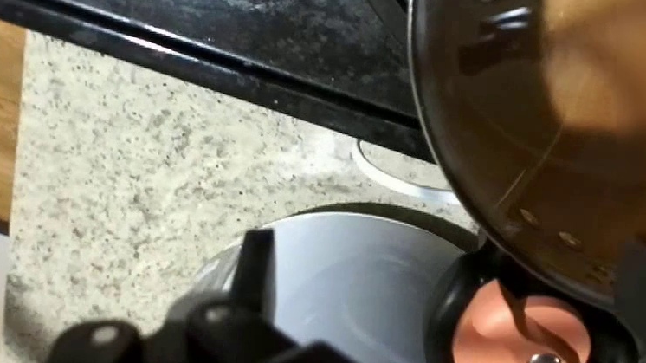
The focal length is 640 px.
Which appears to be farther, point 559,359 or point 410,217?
point 410,217

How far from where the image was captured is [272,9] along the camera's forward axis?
0.360 metres

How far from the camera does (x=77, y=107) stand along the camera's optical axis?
0.454 meters

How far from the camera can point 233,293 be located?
12.7 centimetres

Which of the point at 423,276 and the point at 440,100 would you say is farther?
the point at 423,276

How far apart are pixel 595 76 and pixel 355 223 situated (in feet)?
0.538

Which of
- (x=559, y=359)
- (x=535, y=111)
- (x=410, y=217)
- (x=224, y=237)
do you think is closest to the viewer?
(x=559, y=359)

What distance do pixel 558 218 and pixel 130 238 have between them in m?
0.332

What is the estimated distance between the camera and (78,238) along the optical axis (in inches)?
19.76

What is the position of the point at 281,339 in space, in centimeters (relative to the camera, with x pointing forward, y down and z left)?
(10.6, 2.6, 0.7)

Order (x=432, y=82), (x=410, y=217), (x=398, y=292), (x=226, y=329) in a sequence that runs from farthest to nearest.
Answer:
1. (x=410, y=217)
2. (x=398, y=292)
3. (x=432, y=82)
4. (x=226, y=329)

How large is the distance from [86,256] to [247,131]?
0.590 ft

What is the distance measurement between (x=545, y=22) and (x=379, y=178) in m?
0.150

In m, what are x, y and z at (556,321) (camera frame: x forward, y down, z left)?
(0.236, 0.052, -0.087)

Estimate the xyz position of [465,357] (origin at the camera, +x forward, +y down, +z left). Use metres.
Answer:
(0.241, 0.067, -0.054)

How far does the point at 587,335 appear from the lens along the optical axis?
0.775 feet

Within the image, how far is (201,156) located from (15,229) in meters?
0.177

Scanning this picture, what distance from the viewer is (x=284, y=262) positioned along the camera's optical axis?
14.86 inches

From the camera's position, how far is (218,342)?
0.108 meters

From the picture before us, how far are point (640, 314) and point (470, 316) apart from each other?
0.302 ft

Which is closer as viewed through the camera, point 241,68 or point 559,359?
point 559,359

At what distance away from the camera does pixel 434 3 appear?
0.200m

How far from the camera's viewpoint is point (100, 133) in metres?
0.460
